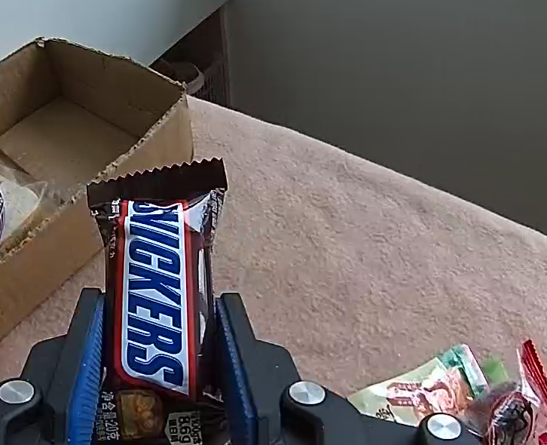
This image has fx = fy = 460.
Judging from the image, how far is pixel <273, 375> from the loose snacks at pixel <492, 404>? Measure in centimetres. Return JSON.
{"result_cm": 17.1}

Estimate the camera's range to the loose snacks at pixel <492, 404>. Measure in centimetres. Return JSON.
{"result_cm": 20.2}

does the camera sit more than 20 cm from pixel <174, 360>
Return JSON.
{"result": false}

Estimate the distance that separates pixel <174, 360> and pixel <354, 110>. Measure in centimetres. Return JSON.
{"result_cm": 79.1}

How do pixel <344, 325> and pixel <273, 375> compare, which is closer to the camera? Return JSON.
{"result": "pixel <273, 375>"}

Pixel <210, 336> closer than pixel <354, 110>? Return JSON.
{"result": true}

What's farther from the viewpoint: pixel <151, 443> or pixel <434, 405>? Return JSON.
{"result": "pixel <434, 405>"}

